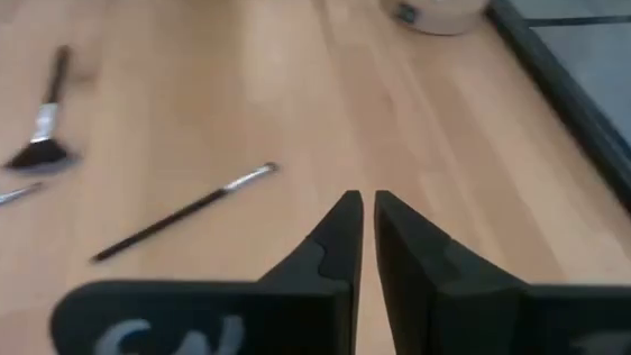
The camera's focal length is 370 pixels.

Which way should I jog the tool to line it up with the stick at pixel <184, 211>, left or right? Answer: left
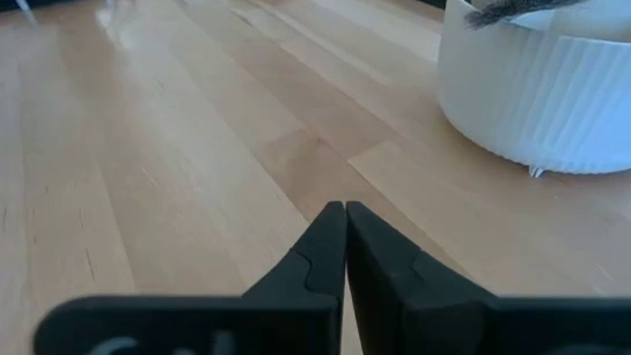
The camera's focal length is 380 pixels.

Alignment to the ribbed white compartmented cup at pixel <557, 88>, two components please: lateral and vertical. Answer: right 9.4 cm, then up 2.7 cm
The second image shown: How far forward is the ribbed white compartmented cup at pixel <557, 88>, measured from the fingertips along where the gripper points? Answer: 6.5 cm
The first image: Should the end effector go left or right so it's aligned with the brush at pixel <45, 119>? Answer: left
